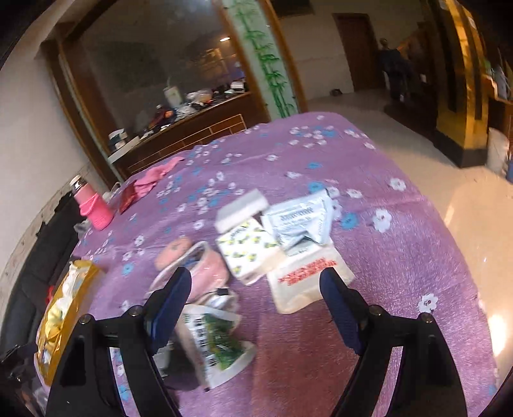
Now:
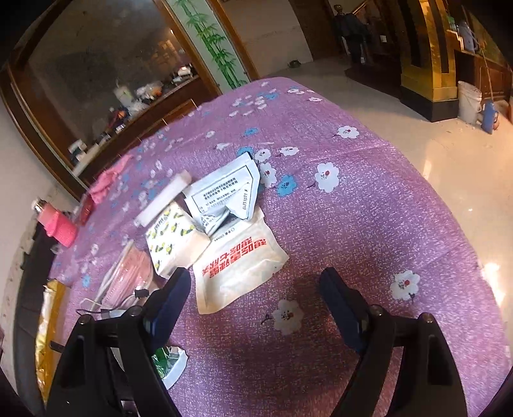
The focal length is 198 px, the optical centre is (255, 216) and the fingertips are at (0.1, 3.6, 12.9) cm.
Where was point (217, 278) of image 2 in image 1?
[295, 286]
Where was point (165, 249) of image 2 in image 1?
[247, 257]
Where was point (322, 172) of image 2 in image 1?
[378, 216]
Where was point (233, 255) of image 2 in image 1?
[310, 270]
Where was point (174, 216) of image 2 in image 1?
[254, 229]
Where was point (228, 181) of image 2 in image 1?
[305, 209]
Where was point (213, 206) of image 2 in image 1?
[289, 227]
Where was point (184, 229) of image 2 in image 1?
[268, 242]
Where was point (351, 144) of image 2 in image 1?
[400, 196]
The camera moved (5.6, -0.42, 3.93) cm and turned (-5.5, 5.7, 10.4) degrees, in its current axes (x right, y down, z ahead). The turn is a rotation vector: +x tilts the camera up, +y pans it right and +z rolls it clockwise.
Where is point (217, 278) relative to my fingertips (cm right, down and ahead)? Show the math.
In image 1: (295, 286)
Lens distortion: too large to triangulate
Estimated depth ≈ 13.7 cm
Right of the camera ≈ -2.8 cm
Down from the camera ≈ 4.5 cm
Offset = (right, down, depth) − fingertips = (-2.8, 4.5, 13.7) − (0.1, 3.6, 12.9) = (-2.9, 0.9, 0.8) cm
Between the fingers? maybe
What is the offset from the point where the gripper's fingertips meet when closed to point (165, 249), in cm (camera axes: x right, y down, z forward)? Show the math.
In image 1: (247, 257)
Lens distortion: too large to triangulate
Estimated depth ≈ 15.8 cm
Right of the camera ≈ -7.9 cm
Down from the camera ≈ 2.9 cm
Offset = (right, down, depth) − fingertips = (-7.9, 2.9, 15.8) − (0.1, 3.6, 12.9) = (-8.0, -0.7, 2.9) cm
Between the fingers? no
